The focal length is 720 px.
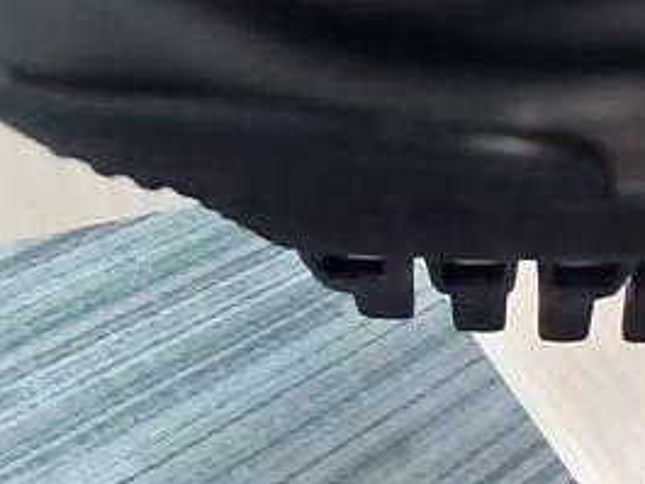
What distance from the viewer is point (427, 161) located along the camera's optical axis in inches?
2.05

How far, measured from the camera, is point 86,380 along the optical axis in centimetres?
61.7

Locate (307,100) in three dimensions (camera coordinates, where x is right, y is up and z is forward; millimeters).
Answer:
(-1, 8, 49)

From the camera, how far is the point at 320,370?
2.059 ft

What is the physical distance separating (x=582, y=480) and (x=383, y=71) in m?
0.62

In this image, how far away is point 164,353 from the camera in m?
0.63

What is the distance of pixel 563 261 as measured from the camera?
7.6cm

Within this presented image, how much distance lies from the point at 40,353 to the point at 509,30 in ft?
2.06

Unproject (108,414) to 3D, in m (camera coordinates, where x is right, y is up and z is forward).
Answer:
(-0.159, -0.134, 0.606)

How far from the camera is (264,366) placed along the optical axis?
2.058 feet

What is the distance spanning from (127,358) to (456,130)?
0.61 m

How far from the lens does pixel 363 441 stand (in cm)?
60.3

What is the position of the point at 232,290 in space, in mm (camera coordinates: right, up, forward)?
(-72, -43, 653)

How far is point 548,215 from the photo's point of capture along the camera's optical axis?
58mm

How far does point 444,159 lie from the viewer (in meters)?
0.05

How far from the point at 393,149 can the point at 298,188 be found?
0.01m

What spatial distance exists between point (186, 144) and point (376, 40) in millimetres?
18
